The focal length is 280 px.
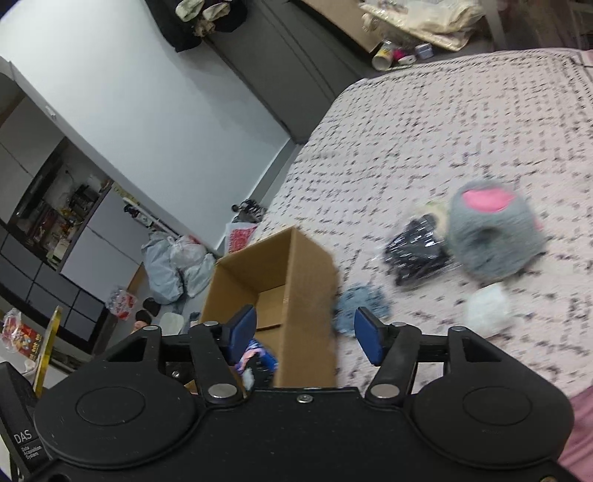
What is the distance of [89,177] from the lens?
6.317ft

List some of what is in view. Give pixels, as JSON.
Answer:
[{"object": "small blue-grey plush", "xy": [361, 301]}]

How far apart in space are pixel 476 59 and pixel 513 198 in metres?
0.479

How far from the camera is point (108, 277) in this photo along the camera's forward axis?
6.497 feet

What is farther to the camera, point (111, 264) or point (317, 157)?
point (111, 264)

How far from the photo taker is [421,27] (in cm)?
57.6

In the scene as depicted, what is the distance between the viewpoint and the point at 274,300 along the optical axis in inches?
16.03

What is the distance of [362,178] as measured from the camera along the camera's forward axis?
1.461ft

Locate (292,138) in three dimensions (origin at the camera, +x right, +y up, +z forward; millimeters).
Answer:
(-85, 719, 1782)

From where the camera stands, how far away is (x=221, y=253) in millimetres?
1470

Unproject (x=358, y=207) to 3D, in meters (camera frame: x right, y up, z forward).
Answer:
(0.082, 0.056, 0.414)

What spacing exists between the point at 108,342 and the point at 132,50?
8.356 feet

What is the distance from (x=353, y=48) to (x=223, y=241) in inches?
45.08

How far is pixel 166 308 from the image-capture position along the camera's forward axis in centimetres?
157.2

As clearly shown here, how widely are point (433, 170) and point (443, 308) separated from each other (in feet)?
0.669

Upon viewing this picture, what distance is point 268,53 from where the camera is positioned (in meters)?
1.222

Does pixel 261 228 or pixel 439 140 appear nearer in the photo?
pixel 439 140

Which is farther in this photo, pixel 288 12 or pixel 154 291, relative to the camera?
pixel 154 291
